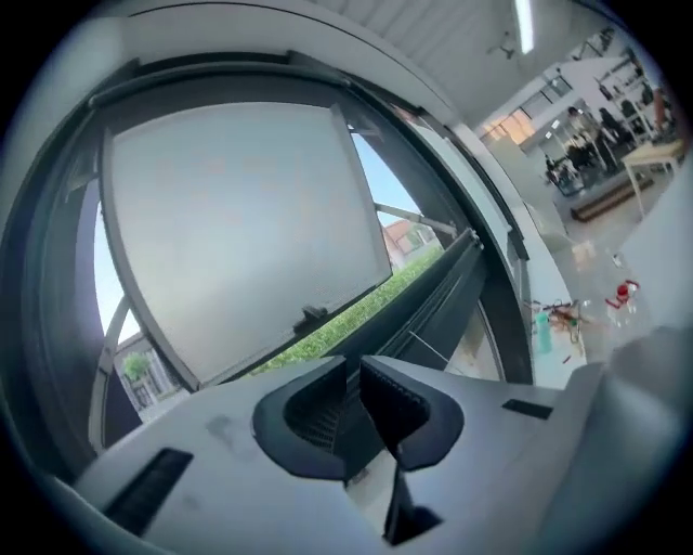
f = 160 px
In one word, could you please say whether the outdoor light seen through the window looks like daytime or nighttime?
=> Daytime
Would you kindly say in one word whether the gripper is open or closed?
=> Open
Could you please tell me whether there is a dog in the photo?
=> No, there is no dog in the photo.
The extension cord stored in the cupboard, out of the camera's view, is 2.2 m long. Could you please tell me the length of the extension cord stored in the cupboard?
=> 2.2 m
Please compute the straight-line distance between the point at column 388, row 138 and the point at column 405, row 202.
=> They're about 22.4 centimetres apart.
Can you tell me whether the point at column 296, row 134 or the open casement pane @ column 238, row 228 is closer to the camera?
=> The open casement pane @ column 238, row 228 is closest.
